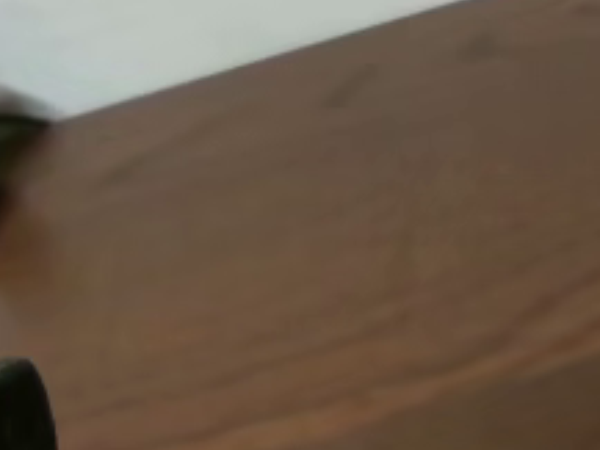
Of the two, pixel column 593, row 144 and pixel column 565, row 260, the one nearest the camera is pixel column 565, row 260.
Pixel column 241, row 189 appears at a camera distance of 48.2 cm.
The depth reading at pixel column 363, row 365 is 34.8 cm.
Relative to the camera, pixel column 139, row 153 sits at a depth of 55.8 cm.
